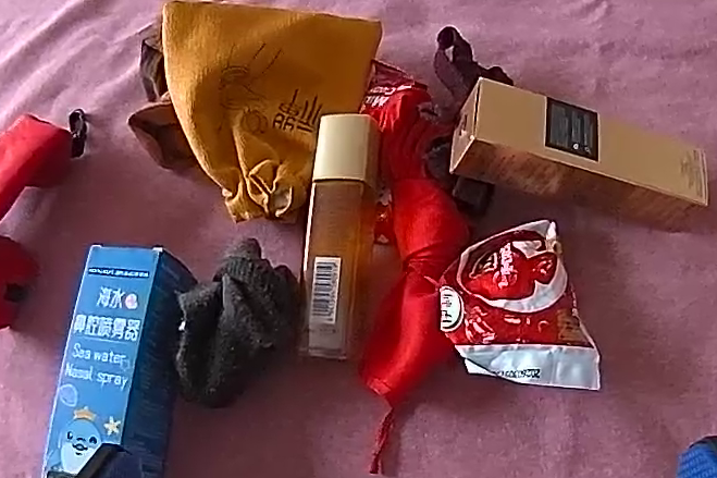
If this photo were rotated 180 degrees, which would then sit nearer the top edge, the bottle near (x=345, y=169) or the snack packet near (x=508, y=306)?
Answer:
the snack packet
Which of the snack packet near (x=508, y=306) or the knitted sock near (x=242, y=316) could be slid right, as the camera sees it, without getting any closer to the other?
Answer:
the snack packet
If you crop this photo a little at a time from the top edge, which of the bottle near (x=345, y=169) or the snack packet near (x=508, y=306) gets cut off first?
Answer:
the bottle
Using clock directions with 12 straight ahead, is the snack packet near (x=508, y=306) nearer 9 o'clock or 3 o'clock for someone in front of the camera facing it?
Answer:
9 o'clock
